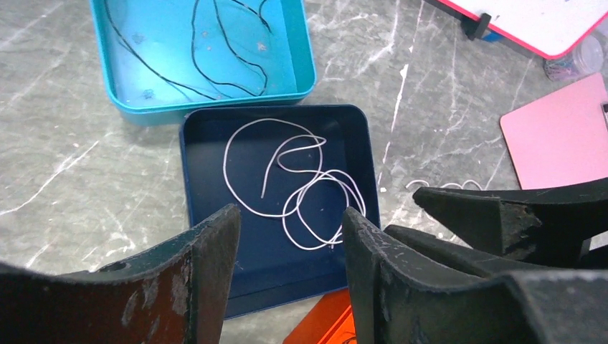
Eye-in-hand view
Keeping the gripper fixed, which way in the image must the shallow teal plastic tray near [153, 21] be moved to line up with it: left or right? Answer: right
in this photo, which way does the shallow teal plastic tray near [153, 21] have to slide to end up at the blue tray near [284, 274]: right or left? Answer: right
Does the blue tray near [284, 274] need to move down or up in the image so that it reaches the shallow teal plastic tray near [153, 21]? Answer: up
